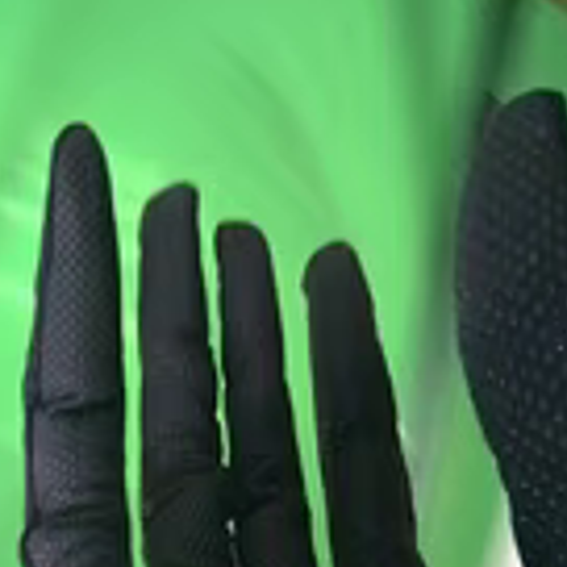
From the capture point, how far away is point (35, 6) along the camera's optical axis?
95.9 centimetres

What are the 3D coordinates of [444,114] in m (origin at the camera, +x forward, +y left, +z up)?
(1.225, -0.398, 0.234)

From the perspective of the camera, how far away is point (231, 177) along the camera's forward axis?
1.115 metres

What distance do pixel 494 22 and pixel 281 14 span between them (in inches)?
22.54

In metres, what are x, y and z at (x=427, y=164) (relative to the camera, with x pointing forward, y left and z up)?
(1.224, -0.358, 0.165)

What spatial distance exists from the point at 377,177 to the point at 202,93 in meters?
0.448

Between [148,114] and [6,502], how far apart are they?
1.987ft

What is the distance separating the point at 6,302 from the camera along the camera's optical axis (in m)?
0.996

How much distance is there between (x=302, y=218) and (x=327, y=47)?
0.761 feet

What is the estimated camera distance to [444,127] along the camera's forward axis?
48.29 inches

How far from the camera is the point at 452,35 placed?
1.234 metres

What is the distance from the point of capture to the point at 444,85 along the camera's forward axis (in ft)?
4.010

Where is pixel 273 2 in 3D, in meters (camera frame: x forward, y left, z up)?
(1.097, 0.026, 0.356)

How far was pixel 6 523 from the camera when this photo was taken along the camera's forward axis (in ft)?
3.423

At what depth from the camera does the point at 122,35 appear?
1007 millimetres

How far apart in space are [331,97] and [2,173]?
74.5 centimetres

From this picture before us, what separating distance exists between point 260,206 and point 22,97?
533 millimetres

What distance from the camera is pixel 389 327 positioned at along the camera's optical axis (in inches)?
49.48
